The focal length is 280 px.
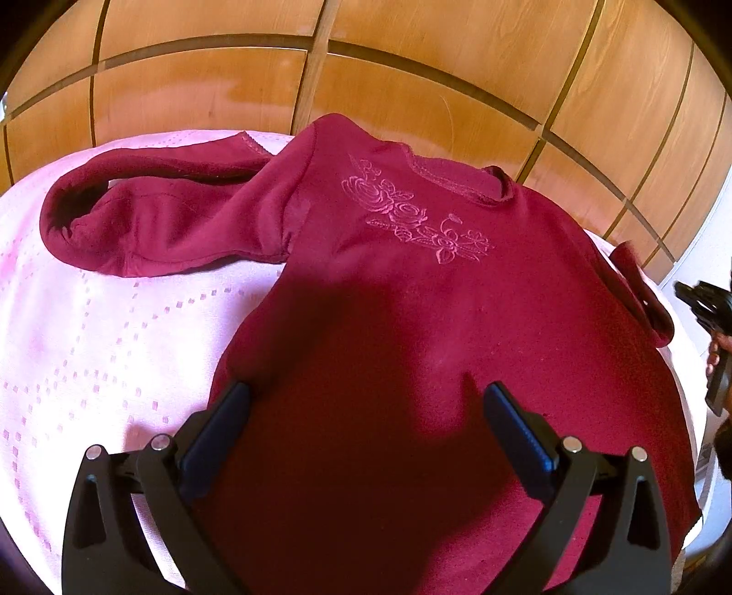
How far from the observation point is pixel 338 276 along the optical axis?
160 millimetres

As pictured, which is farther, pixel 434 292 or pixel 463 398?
pixel 434 292

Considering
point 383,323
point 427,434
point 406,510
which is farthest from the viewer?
point 383,323

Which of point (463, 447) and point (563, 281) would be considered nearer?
point (463, 447)

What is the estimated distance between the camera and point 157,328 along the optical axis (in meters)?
0.11

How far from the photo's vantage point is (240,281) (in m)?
0.14

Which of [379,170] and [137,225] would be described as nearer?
[137,225]

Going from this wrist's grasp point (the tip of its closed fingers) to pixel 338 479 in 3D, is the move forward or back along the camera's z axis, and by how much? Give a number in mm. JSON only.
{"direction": "back", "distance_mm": 30}

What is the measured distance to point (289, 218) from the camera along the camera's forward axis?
16.0 cm

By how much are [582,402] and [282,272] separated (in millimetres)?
211

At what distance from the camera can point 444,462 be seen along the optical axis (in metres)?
0.11

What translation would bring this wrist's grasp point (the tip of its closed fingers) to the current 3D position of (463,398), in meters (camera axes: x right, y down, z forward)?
(0.052, 0.013, 0.003)

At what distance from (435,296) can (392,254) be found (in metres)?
0.04

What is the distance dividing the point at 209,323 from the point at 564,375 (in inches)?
8.69

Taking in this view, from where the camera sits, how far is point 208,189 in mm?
161

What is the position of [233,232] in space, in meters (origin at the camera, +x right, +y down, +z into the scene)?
(-0.072, -0.041, 0.140)

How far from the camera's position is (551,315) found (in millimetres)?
187

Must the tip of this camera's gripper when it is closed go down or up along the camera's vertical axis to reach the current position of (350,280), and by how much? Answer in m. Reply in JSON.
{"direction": "up", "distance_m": 0.049}

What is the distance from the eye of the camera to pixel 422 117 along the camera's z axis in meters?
0.35

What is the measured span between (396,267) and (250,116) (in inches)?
12.61

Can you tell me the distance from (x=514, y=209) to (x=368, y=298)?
23.5 cm

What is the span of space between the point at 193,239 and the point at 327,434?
0.406ft

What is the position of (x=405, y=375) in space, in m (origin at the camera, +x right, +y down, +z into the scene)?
(0.021, 0.035, 0.136)

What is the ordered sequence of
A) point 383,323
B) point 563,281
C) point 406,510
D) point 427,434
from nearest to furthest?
point 406,510
point 427,434
point 383,323
point 563,281

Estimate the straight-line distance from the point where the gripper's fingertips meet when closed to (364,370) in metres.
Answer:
0.005

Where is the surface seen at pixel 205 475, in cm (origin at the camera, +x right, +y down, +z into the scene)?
(-5.1, 5.4, 6.7)

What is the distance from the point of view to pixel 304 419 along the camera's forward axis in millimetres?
113
